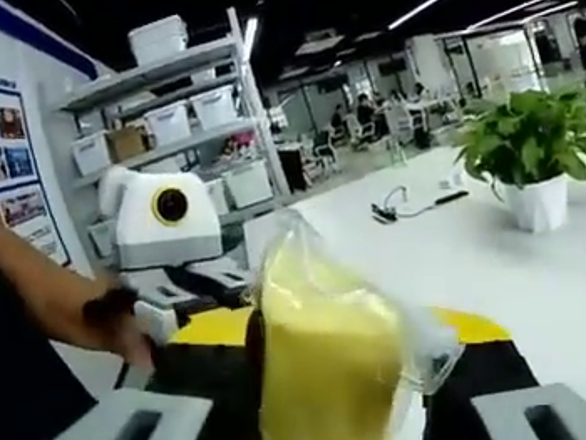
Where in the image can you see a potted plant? column 533, row 151
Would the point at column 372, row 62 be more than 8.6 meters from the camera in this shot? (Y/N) N.
